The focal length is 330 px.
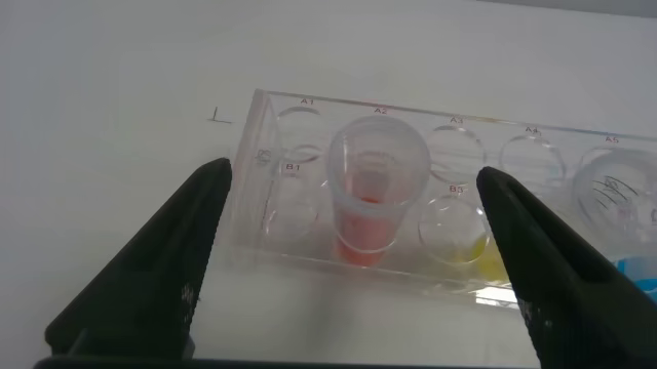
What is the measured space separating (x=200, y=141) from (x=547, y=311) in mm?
224

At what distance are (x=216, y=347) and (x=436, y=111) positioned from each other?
217mm

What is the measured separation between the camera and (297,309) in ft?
0.641

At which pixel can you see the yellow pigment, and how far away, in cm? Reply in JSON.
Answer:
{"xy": [484, 259], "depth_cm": 19.0}

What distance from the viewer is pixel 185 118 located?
0.247 m

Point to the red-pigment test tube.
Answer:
[375,190]

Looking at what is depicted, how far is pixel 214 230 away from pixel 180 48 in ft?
0.764

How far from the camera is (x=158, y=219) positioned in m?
0.083

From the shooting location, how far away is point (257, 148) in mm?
237

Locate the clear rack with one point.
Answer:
(269, 154)

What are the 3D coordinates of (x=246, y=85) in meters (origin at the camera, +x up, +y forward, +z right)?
(0.080, 0.258, -0.062)

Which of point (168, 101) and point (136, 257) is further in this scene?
point (168, 101)

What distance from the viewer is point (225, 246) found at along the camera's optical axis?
21.0cm

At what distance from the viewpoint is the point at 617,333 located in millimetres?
61

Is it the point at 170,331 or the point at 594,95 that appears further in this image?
the point at 594,95

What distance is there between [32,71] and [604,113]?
44.6 cm

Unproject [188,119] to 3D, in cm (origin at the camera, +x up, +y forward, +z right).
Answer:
(5.1, 24.6, -10.2)

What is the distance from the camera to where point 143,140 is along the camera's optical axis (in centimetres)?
23.9

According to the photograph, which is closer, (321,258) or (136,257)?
(136,257)

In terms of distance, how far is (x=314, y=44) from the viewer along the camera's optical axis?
0.899 ft
